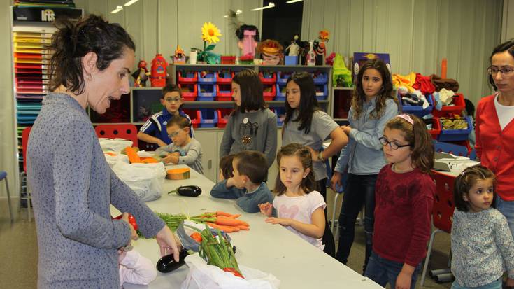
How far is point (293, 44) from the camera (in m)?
6.52
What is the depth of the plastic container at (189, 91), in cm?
608.6
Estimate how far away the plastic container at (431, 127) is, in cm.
649.0
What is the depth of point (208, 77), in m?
6.16
